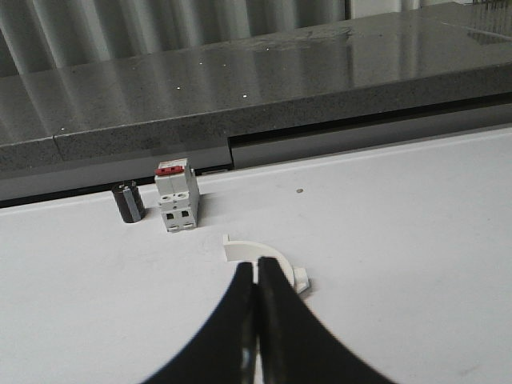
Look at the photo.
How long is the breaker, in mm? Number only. 83
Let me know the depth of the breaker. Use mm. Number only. 449
